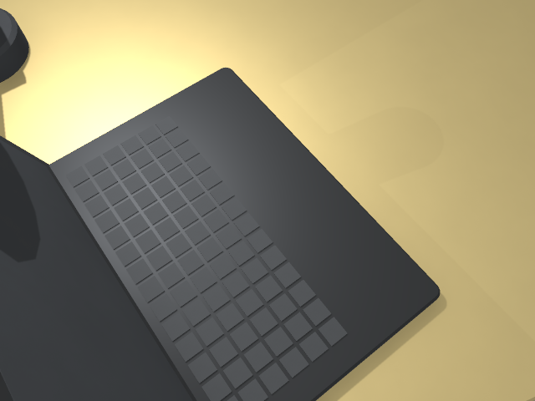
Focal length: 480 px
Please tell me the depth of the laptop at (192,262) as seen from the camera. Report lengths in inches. 15.7
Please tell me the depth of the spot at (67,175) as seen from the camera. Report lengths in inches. 17.4
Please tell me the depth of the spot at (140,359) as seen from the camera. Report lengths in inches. 12.5
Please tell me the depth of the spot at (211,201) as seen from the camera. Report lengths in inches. 16.8
